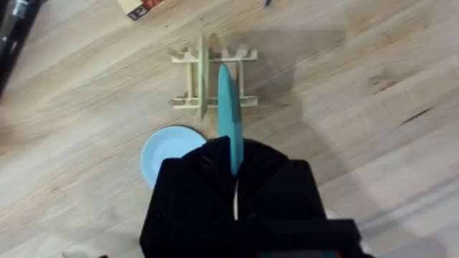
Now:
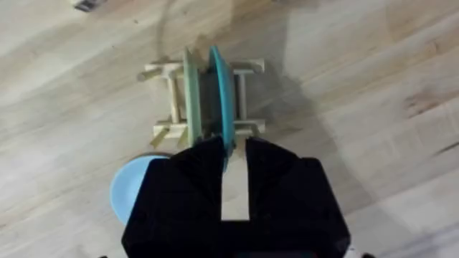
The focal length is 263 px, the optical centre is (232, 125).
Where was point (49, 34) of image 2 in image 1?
[106, 37]
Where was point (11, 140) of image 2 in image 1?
[71, 116]
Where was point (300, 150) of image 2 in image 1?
[289, 122]
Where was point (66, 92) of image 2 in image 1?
[114, 78]
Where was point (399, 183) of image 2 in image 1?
[374, 149]
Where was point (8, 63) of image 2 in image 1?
[76, 58]
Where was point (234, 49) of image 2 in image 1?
[236, 44]
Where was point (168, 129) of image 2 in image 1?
[184, 103]
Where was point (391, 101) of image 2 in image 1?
[359, 80]
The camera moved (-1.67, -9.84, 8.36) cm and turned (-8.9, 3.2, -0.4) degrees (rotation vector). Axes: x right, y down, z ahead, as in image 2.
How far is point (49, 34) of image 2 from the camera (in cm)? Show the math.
In image 1: (106, 37)
Lens distortion: small
Without the rotation = (106, 37) rotated by (8.9, -3.2, 0.4) degrees = (79, -16)
Disparity in y = -16 − 34 = -50 px
Pixels from centre = -16 − 125 = -141 px
Depth = (focal length × move down − pixels from centre × move ahead) / disparity = (263 × (-9.84) − (-141) × 8.36) / (-50) = (-2587.92 − (-1178.76)) / (-50) = -1409.16 / (-50) = 28.2 cm
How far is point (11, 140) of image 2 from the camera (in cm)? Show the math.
In image 1: (71, 116)
Lens distortion: small
Without the rotation = (71, 116) rotated by (8.9, -3.2, 0.4) degrees = (47, 72)
Disparity in y = 72 − 140 = -68 px
Pixels from centre = 72 − 125 = -53 px
Depth = (focal length × move down − pixels from centre × move ahead) / disparity = (263 × (-9.84) − (-53) × 8.36) / (-68) = (-2587.92 − (-443.08)) / (-68) = -2144.84 / (-68) = 31.5 cm
